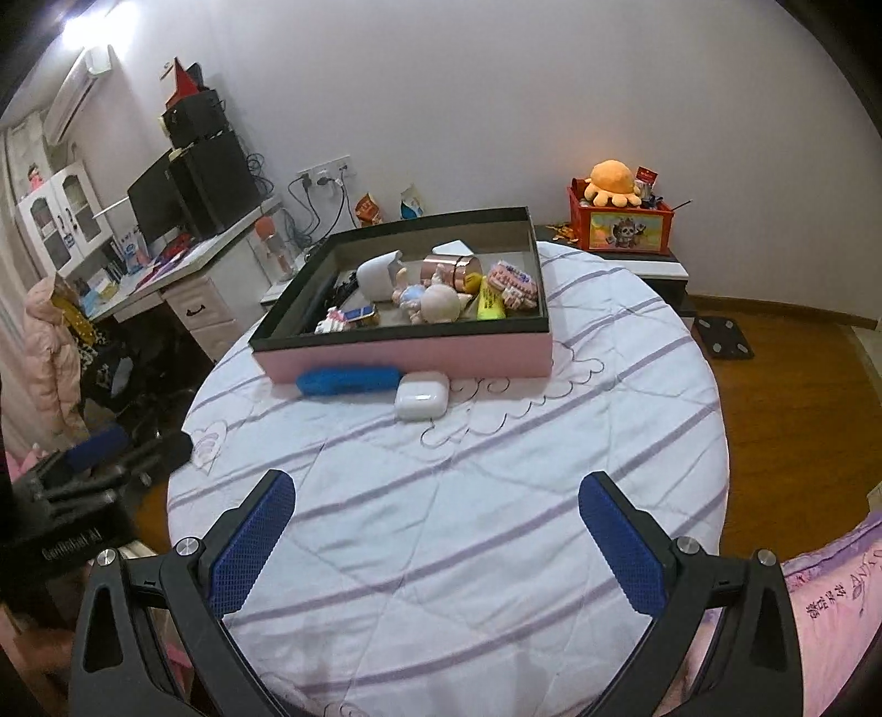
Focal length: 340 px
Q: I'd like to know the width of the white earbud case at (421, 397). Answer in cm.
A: Approximately 4.2 centimetres.
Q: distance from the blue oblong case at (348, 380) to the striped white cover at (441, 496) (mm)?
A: Around 134 millimetres.
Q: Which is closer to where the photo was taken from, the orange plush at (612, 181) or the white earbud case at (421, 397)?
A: Closer: the white earbud case
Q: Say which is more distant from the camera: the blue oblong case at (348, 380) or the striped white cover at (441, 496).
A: It's the blue oblong case.
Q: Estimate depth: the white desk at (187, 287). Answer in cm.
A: Around 91.8 centimetres.
